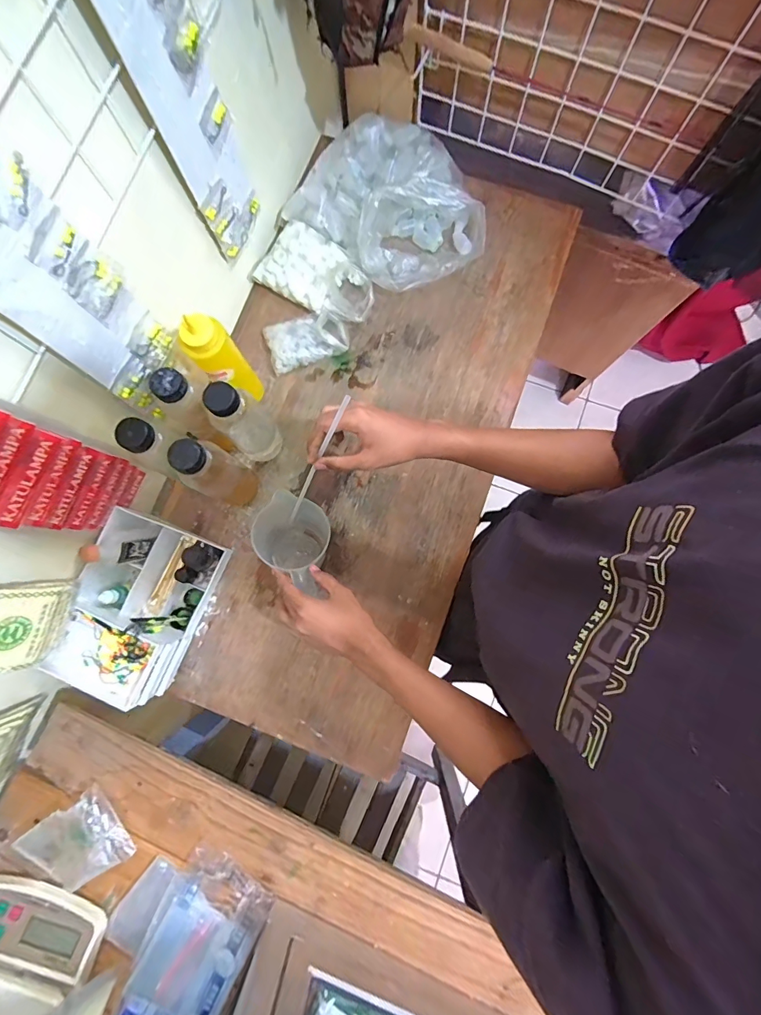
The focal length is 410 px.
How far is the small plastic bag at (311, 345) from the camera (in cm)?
68.6
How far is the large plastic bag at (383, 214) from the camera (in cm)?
70.7
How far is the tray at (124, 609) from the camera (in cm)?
59.8
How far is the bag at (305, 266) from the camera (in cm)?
69.7
